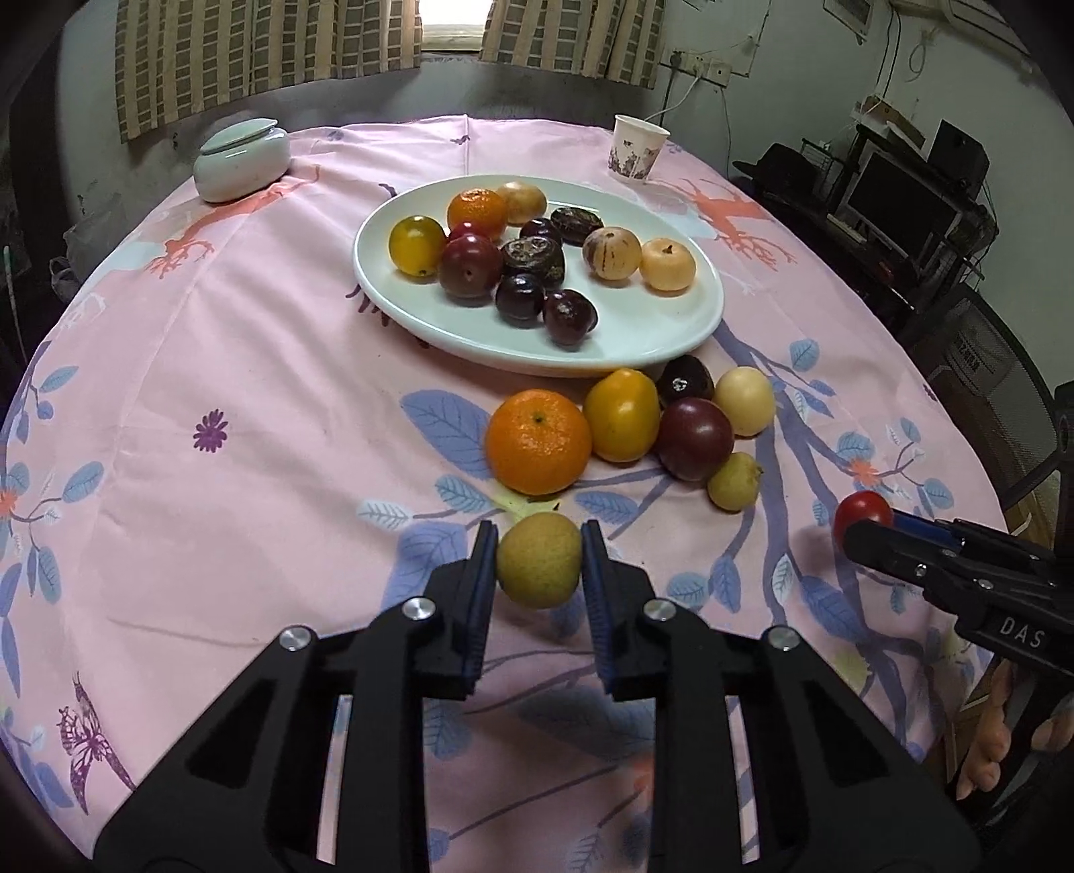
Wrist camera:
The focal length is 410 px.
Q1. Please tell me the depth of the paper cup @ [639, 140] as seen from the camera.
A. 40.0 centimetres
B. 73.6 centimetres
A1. A

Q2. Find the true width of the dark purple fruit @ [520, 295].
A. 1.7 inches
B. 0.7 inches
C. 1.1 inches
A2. C

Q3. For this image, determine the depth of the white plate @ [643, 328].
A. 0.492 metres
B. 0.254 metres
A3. B

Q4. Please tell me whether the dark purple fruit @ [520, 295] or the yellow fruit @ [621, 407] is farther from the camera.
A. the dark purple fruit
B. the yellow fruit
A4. A

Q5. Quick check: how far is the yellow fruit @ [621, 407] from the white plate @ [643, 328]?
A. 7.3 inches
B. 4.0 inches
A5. B

